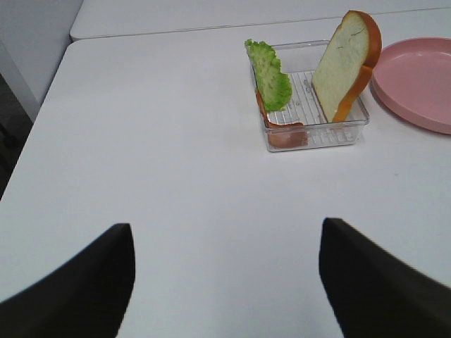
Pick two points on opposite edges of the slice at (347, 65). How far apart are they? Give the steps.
Actual size ≈ 13.6 cm
Edge pixels: (324, 112), (371, 17)
Size in the image = √((371 − 324)² + (112 − 17)²) = 106 px
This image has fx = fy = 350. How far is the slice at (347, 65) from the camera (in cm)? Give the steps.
Depth = focal length × actual size ÷ size in the image = 350 × 13.6 ÷ 106 = 44.9 cm
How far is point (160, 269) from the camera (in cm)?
37.4
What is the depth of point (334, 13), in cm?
70.8
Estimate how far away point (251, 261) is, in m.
0.375
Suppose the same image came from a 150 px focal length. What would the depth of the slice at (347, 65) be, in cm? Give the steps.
Depth = focal length × actual size ÷ size in the image = 150 × 13.6 ÷ 106 = 19.2 cm
